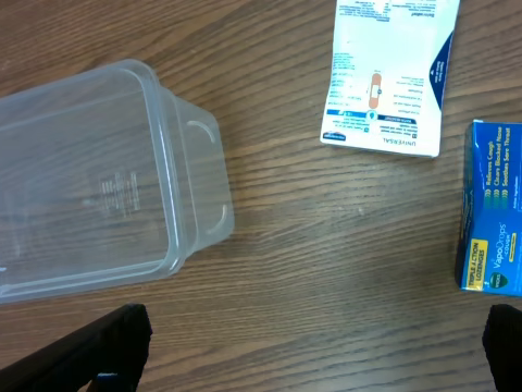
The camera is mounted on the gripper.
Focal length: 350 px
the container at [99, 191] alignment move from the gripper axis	0.20m to the left, then 0.07m down.
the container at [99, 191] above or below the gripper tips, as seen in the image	Above.
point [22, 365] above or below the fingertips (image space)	Below.
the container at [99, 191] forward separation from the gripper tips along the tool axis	0.23m.
